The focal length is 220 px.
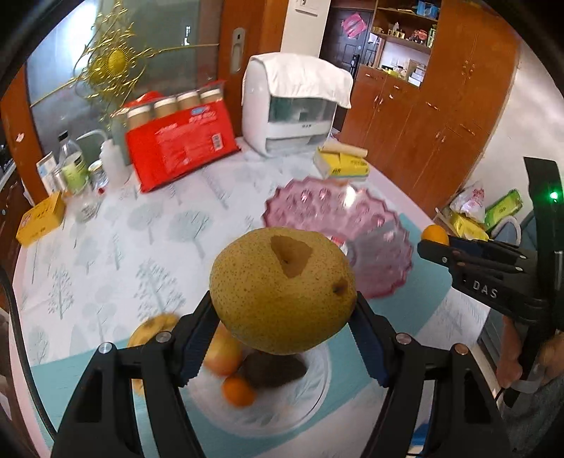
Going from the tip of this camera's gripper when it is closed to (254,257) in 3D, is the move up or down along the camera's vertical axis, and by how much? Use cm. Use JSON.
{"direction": "up", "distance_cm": 2.7}

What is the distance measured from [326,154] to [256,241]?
51.9 centimetres

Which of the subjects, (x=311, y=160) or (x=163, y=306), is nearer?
(x=163, y=306)

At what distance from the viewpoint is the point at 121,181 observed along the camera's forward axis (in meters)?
0.446

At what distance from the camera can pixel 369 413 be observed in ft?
0.722

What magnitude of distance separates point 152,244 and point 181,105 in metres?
0.339

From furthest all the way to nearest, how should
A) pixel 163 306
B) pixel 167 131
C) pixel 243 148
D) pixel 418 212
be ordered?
1. pixel 243 148
2. pixel 418 212
3. pixel 167 131
4. pixel 163 306

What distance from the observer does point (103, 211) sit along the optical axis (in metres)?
0.387

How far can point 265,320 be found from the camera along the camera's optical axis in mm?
79

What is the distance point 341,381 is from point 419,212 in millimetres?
514

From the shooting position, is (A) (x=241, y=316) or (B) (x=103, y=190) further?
(B) (x=103, y=190)

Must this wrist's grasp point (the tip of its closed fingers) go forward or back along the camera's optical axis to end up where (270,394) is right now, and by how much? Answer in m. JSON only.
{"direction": "forward", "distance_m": 0.105}

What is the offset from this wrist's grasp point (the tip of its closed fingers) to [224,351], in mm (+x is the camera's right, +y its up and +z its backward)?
(-63, -91, -82)

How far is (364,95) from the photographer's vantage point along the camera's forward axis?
5.555 ft

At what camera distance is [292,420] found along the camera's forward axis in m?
0.212

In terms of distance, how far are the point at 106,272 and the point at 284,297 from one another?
0.393 meters

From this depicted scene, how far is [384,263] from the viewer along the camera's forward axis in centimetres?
35.9

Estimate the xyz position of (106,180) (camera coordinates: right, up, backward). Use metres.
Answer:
(-0.479, 0.160, -0.440)

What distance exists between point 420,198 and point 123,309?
2.103 metres

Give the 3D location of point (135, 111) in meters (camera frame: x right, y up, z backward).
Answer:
(-0.316, 0.279, -0.333)

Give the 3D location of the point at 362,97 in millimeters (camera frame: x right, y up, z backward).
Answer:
(824, 1425, -1727)

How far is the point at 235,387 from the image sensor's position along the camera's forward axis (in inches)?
8.04

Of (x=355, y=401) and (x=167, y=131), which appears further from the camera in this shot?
(x=167, y=131)

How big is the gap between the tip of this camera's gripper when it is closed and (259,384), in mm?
161

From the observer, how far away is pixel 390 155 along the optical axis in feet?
5.826

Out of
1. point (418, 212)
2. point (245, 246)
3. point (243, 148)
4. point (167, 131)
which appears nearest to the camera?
point (245, 246)

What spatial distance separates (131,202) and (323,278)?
50.7 cm
